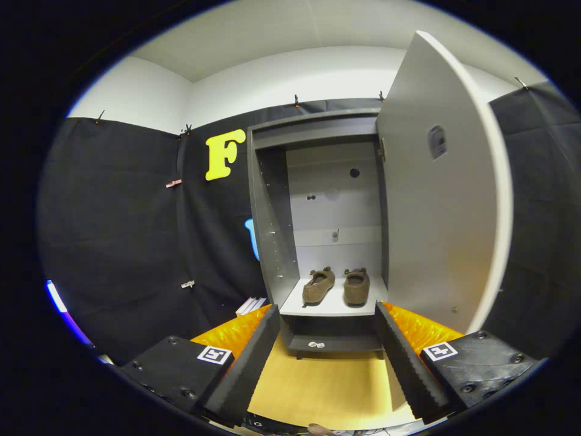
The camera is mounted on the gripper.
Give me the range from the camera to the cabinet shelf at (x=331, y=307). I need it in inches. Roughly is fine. 21 inches.
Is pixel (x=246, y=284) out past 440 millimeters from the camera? Yes.
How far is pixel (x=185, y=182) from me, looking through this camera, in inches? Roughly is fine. 41 inches.
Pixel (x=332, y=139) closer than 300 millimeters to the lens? No.
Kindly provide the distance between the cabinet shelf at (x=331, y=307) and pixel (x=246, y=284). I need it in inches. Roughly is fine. 25 inches.
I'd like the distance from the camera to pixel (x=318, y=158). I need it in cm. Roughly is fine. 73 centimeters.
